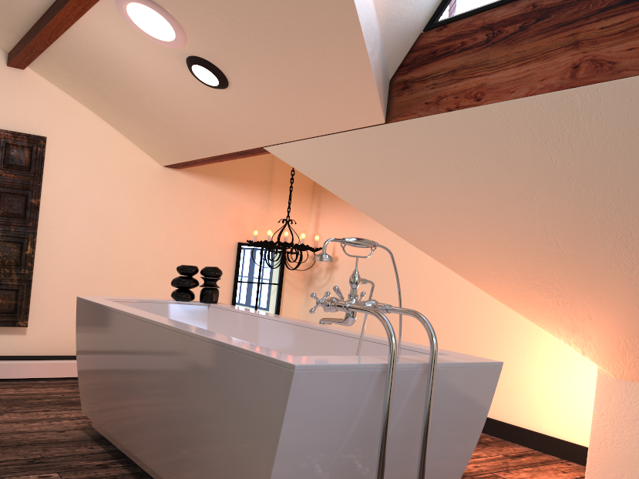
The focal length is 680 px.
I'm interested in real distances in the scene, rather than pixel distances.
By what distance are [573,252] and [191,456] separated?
1.59 m

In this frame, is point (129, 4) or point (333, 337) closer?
point (333, 337)

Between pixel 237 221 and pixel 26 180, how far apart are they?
5.25ft

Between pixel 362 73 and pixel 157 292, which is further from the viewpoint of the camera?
pixel 157 292

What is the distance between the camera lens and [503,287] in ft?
9.87

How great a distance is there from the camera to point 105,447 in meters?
3.10

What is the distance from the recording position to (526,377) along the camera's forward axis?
3.84 meters

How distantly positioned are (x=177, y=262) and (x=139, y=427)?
265cm

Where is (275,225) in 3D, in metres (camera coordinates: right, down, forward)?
(-0.36, -0.12, 5.69)

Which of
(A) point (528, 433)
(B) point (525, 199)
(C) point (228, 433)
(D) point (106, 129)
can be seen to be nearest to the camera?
(C) point (228, 433)

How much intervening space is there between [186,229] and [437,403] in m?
3.52

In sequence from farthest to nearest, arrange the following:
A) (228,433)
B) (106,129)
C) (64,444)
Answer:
(106,129)
(64,444)
(228,433)

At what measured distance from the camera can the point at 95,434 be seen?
3296 millimetres

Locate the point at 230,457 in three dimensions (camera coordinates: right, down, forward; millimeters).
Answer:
(-267, 649, 2008)

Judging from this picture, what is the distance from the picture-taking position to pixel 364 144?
3182 mm

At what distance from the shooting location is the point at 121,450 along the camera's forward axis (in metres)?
2.98

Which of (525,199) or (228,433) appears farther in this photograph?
(525,199)

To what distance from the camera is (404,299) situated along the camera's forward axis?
187 inches

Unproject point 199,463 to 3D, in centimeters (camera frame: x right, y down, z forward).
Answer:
(-39, 73, 219)

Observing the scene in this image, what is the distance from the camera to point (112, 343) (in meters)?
2.95

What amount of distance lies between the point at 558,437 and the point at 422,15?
7.58 feet

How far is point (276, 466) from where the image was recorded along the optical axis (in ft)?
5.92

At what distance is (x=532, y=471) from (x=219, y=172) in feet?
10.7
